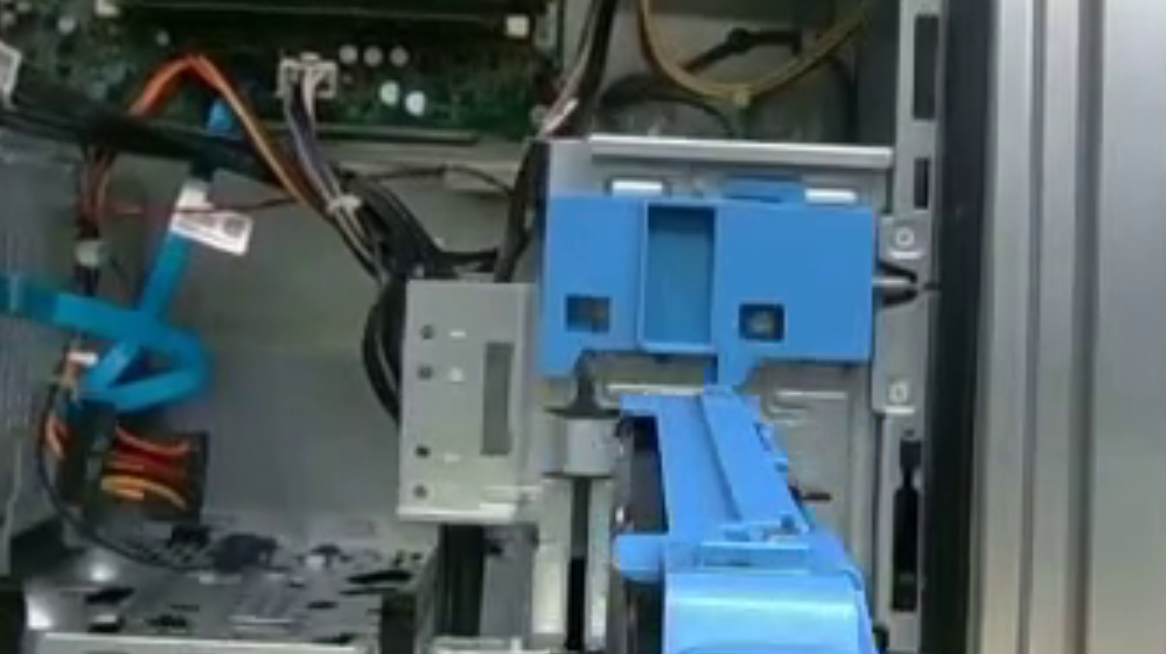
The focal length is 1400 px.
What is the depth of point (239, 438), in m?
0.500
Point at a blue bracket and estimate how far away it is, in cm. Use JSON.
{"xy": [744, 278], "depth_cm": 34.1}
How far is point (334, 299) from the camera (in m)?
0.505
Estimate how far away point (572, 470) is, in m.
0.341
